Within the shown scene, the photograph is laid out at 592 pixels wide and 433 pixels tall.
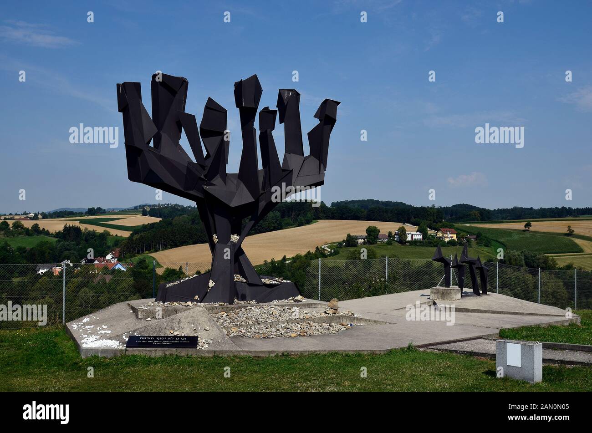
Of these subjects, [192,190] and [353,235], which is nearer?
[192,190]

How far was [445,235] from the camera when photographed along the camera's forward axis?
51.1 meters

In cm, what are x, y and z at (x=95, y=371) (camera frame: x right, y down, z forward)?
(-341, 265, 848)

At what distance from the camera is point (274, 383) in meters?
7.50

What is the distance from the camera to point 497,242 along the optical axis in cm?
5159

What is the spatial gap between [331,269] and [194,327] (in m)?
11.0

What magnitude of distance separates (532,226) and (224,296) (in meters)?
54.6

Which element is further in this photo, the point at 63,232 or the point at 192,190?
the point at 63,232

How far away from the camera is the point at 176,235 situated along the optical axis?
133 ft

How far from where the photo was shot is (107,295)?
15969mm

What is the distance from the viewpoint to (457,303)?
55.9ft

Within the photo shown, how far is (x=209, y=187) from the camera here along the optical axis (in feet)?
45.6

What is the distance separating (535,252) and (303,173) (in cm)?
3494

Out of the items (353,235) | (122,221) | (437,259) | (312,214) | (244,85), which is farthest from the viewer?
(122,221)

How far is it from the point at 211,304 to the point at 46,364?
15.6ft

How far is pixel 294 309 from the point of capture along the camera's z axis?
13.5 m

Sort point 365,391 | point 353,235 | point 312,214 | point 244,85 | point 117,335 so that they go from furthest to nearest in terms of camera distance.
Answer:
point 312,214 → point 353,235 → point 244,85 → point 117,335 → point 365,391

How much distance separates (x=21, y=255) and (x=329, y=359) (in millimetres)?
26172

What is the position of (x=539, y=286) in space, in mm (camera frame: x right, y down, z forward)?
(10855, 3101, 22172)

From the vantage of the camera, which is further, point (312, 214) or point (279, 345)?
point (312, 214)

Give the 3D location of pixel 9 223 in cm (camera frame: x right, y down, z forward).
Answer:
(-3238, 77, 5634)

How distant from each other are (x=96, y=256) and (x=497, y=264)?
28.9 metres
